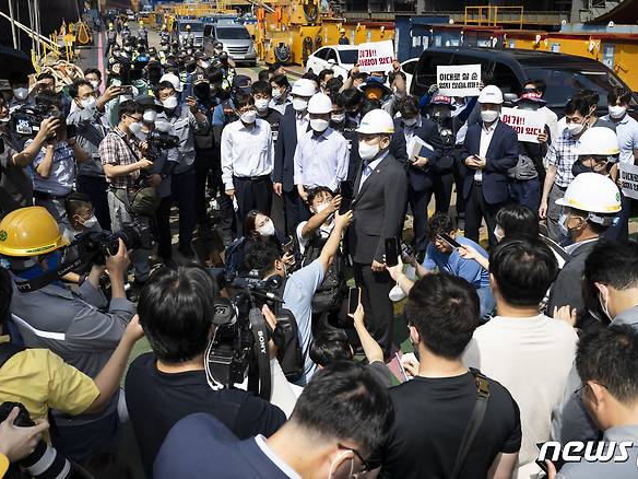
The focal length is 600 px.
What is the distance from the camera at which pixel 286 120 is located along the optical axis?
20.9ft

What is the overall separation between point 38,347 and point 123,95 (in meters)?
5.96

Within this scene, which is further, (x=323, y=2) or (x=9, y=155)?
(x=323, y=2)

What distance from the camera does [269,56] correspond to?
30.1 metres

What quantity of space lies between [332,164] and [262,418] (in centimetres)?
402

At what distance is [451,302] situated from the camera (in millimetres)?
2195

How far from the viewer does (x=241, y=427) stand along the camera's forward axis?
1.99 meters

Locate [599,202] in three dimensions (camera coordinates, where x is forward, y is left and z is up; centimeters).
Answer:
(354, -166, 22)

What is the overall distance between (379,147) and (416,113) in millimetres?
2214

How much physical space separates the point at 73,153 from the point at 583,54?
11.9 m

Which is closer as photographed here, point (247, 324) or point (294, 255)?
point (247, 324)

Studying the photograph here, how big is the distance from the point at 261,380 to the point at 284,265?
1620 mm

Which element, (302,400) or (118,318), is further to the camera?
(118,318)

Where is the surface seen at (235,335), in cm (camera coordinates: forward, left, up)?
(223, 31, -35)

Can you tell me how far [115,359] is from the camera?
8.48 feet

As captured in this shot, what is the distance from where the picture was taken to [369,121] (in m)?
4.63

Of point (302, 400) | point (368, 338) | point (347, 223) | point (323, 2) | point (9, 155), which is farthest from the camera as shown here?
point (323, 2)

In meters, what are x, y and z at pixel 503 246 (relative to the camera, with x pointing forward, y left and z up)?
(2.70, -0.83, -0.03)

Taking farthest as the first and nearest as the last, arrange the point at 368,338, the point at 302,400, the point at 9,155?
the point at 9,155
the point at 368,338
the point at 302,400

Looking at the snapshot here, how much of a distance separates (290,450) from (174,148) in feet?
16.9

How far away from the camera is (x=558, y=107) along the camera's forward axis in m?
8.58

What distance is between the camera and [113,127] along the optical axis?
6.35 meters

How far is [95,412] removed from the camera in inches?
106
